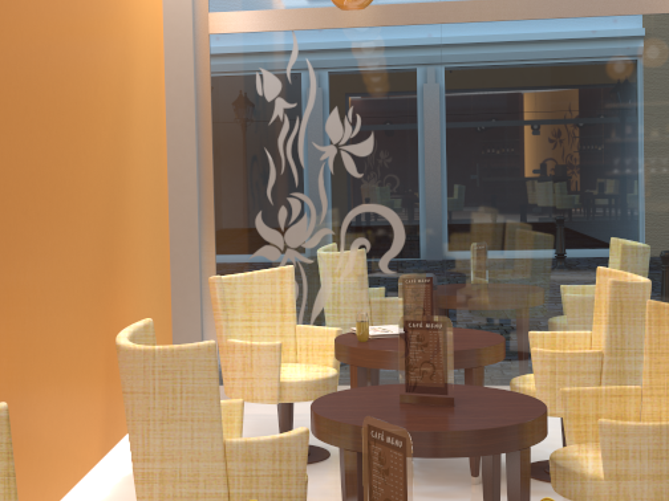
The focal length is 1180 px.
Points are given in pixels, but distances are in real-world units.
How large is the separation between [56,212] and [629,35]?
419cm

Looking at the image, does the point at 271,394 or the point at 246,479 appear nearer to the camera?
the point at 246,479

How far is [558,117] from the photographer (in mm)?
7809

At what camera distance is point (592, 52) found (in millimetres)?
7770

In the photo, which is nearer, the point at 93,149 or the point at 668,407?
the point at 668,407

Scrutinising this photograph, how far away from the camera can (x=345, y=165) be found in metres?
7.90

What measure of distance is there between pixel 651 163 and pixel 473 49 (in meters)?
1.35

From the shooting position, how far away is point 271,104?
7.90 m

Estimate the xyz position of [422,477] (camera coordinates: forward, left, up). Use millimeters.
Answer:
(6037, -438, -1146)

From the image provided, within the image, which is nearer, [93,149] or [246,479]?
[246,479]

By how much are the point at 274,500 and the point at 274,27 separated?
450cm

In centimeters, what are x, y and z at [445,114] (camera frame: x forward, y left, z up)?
(785, -72, 90)

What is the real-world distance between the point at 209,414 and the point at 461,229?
4.24 m

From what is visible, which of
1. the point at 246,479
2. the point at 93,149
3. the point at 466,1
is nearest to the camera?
the point at 246,479

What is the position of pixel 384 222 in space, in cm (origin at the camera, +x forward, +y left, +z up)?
(792, -33, 19)

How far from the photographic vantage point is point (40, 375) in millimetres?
4990

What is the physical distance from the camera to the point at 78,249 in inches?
222

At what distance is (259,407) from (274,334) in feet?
3.88

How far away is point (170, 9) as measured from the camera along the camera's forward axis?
7798 mm

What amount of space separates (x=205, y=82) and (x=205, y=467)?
440cm

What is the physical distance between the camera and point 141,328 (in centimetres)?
441

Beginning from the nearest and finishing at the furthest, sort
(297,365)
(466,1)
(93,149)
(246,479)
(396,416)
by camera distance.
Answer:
(246,479) < (396,416) < (93,149) < (297,365) < (466,1)

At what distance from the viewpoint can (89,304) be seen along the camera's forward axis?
582 cm
